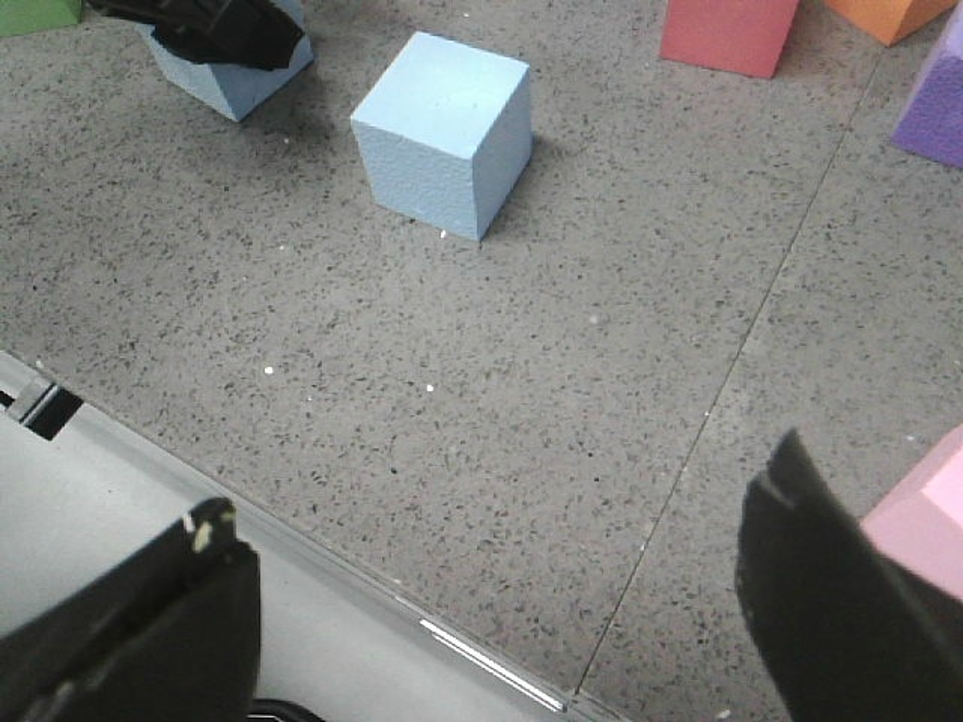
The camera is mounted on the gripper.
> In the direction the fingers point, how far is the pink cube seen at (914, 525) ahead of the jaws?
~10.9cm.
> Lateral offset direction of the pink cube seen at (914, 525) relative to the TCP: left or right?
Right.
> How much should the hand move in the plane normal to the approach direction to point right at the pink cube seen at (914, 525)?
13.8cm to the right, 6.9cm down.
